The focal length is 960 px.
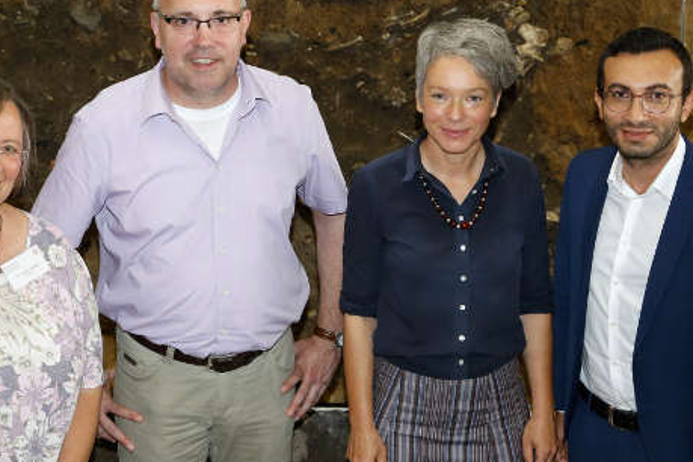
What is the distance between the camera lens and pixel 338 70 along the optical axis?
2.67 metres

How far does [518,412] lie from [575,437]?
0.44 ft

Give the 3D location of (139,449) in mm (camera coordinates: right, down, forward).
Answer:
(-440, 465, 2021)

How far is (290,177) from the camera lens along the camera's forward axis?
2.05 meters

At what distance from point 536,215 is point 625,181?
0.58 ft

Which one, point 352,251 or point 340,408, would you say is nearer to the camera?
point 352,251

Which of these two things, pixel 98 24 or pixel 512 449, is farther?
pixel 98 24

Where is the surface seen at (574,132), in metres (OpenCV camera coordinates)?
(0.62, -0.27, 2.69)

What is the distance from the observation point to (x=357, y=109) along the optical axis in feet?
8.82

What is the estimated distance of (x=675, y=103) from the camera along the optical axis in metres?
1.78

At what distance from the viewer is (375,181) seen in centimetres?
189

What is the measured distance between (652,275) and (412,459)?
0.58m

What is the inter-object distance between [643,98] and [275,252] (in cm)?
78

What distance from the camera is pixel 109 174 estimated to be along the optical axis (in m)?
1.95

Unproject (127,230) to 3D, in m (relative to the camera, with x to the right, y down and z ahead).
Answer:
(-0.45, 0.00, 1.96)

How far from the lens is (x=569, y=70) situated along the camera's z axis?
267 centimetres

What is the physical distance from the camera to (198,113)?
1.98 metres

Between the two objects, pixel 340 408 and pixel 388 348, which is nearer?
pixel 388 348

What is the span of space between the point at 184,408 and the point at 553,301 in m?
0.79

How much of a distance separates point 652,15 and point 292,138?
1158 mm

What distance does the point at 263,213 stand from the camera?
199 cm
